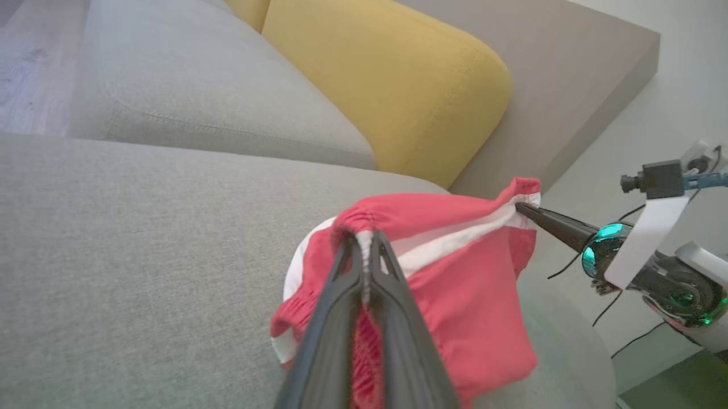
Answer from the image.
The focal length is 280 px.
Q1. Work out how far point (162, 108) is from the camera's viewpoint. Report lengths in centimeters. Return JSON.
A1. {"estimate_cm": 41.2}

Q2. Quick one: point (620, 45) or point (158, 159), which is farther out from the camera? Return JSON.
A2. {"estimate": "point (620, 45)"}

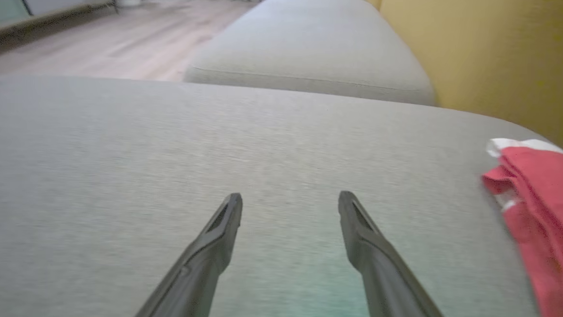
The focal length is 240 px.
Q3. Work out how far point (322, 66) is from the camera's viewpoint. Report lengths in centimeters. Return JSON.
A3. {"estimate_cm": 51.0}

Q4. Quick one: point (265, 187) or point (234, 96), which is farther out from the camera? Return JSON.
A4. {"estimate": "point (234, 96)"}

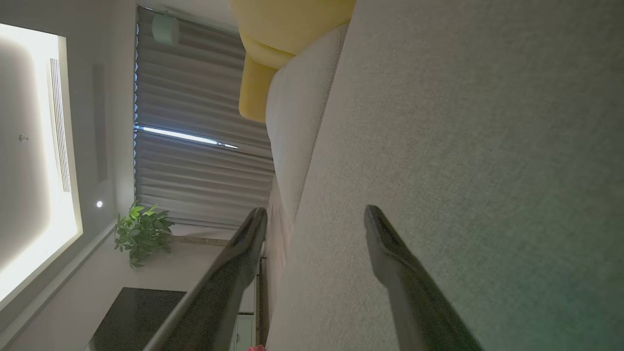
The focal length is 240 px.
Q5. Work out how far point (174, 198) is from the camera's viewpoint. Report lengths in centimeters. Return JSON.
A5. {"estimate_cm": 386.4}

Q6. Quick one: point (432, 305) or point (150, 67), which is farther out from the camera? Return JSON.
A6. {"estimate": "point (150, 67)"}

